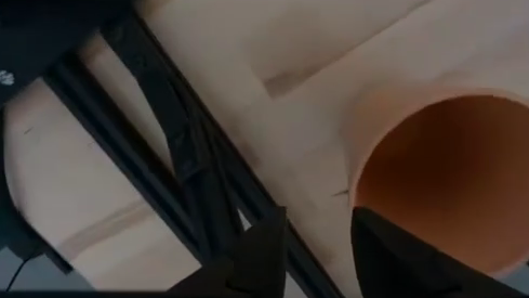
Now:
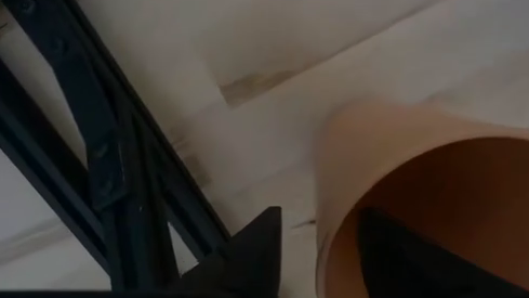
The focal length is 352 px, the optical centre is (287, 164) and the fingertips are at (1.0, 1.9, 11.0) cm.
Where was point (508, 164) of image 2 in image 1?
[495, 124]
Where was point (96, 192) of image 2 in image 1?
[179, 168]
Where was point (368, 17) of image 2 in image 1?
[382, 12]
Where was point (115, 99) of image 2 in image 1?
[184, 99]
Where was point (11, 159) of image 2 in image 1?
[107, 154]
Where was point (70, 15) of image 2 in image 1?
[146, 38]
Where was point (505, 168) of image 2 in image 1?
[494, 128]
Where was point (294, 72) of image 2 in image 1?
[323, 64]
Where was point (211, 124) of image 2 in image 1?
[258, 114]
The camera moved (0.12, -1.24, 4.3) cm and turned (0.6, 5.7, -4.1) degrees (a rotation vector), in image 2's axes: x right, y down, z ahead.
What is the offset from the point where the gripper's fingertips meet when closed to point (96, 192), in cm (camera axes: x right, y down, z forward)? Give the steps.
Match in image 1: (179, 168)
Lens distortion: small
Without the rotation = (179, 168) rotated by (-0.6, -5.7, 4.1) degrees = (139, 163)
Shift in x = 139 - 96 = 43 px
Pixels from centre = 139 - 287 = -148 px
Depth = (focal length * move right - pixels from centre * move ahead) / shift = (352 * 0.12 - (-148) * 4.3) / 43 = (42.24 - (-636.4)) / 43 = 678.64 / 43 = 15.8 cm
Right of the camera = (x - centre x) * depth / focal length = (96 - 287) * 15.8 / 352 = -8.6 cm
Down from the camera = (y - centre y) * depth / focal length = (192 - 164) * 15.8 / 352 = 1.3 cm
Offset = (right, down, depth) - fingertips = (-8.6, 1.3, 15.8) - (1.0, 1.9, 11.0) = (-9.6, -0.6, 4.8) cm
Between the fingers? no
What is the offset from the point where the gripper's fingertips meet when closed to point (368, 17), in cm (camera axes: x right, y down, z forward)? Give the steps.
Match in image 1: (382, 12)
Lens distortion: small, but there's too little parallax to triangulate reliably
Estimated depth ~ 19.3 cm
Right of the camera = (x - centre x) * depth / focal length = (368 - 287) * 19.3 / 352 = 4.4 cm
Down from the camera = (y - centre y) * depth / focal length = (17 - 164) * 19.3 / 352 = -8.1 cm
Offset = (right, down, depth) - fingertips = (4.4, -8.1, 19.3) - (1.0, 1.9, 11.0) = (3.4, -10.0, 8.3) cm
Between the fingers? no
